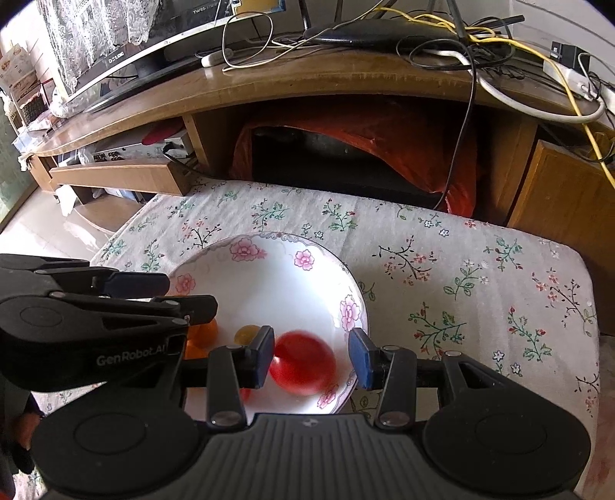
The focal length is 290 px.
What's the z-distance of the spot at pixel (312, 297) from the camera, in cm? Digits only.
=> 22.0
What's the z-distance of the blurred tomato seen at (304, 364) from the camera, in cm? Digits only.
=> 15.8
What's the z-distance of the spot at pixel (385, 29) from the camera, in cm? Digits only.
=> 26.9
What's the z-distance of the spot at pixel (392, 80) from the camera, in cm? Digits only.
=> 20.3
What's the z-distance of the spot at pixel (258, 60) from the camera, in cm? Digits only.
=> 31.7
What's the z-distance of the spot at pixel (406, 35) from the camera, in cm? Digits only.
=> 24.3
